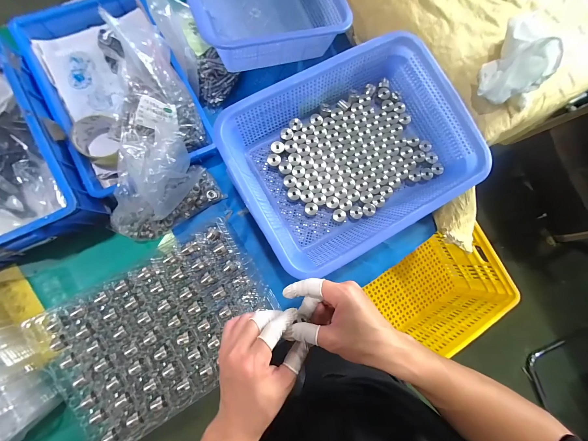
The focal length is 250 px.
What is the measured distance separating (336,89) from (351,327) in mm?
375

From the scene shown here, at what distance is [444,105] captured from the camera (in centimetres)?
40.2

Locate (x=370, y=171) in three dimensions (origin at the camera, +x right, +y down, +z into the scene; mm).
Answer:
(133, -84, 432)

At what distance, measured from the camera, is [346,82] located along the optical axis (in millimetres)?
424

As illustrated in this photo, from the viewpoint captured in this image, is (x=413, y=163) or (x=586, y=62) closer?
(x=413, y=163)

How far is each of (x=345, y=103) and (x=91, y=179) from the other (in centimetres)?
48.0

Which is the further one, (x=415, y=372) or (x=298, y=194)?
(x=298, y=194)

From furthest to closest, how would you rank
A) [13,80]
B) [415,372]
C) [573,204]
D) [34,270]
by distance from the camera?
[573,204], [34,270], [13,80], [415,372]

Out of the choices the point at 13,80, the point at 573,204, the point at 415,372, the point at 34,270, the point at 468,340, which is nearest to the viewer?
the point at 415,372

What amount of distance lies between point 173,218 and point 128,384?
0.294 m

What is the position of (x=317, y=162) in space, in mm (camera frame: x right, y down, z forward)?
(40, -100, 426)

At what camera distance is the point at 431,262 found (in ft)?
3.436

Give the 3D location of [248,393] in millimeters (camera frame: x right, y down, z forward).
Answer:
(-44, 166, 239)

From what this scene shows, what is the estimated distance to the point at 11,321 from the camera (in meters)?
0.451

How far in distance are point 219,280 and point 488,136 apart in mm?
560

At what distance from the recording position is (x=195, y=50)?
49.8 centimetres

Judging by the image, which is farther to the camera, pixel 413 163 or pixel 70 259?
pixel 70 259

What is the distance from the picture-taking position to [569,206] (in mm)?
1012

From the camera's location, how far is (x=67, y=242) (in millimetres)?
517

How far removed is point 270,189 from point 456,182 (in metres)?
0.294

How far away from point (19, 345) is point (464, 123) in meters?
0.831

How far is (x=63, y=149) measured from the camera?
0.439 metres

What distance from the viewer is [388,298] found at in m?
1.003
